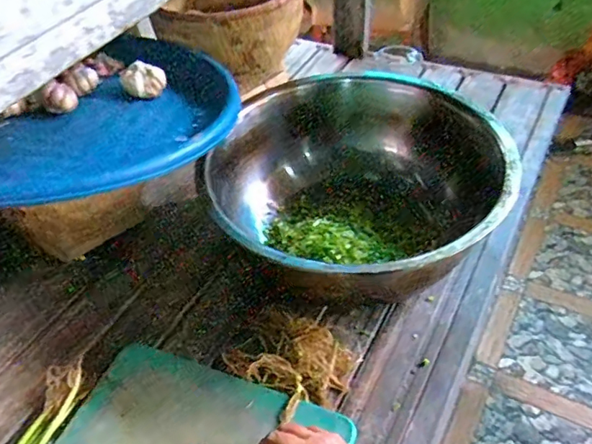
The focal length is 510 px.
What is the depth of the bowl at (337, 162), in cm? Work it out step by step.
Edge pixels: (197, 183), (521, 183)
Real size ≈ 42.1 cm
Apparent size = 521 − 197 = 324 px
Depth = focal length × real size ÷ apparent size = 510 × 42.1 ÷ 324 = 66.3 cm
